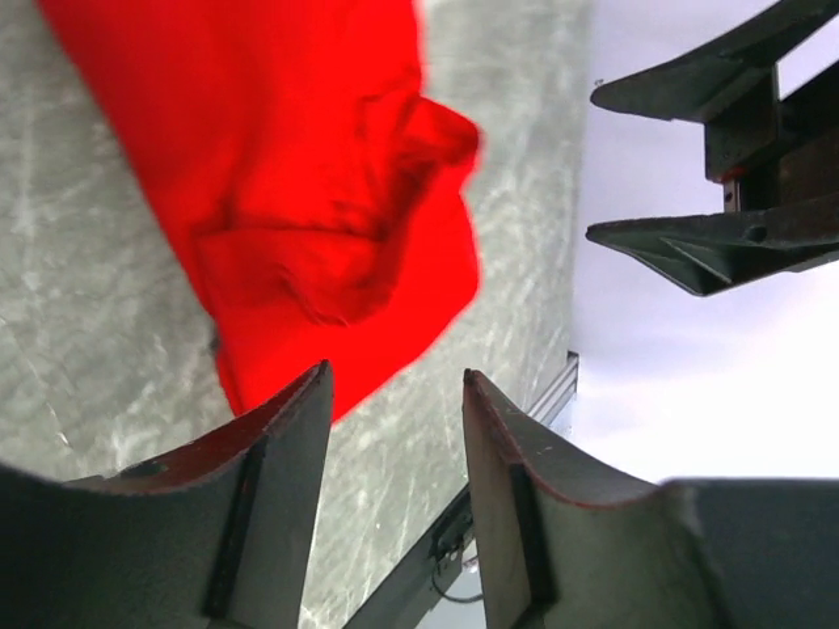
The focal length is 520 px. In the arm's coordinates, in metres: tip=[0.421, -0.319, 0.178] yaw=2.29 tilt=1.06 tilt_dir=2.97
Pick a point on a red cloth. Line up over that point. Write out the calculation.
Red cloth: pixel (302, 173)
Spot straight below the gripper: (134, 293)
Gap right in the picture ≈ 0.084 m
Gap up in the picture ≈ 0.054 m
Picture right, in the arm's axes = (cos(yaw), sin(yaw)) = (cos(2.29), sin(2.29)) = (-0.659, 0.752)
Picture up, in the arm's axes = (-sin(yaw), cos(yaw)) = (-0.752, -0.659)
Move = gap right * picture right + gap up * picture up = 0.084 * (-0.659, 0.752) + 0.054 * (-0.752, -0.659) = (-0.096, 0.028) m
Target = tip + move = (0.421, -0.319) + (-0.096, 0.028) = (0.325, -0.291) m
Distance to move = sqrt((-0.096)^2 + 0.028^2) = 0.100 m
Already lined up (within 0.02 m)? 0.100 >= 0.02, so no
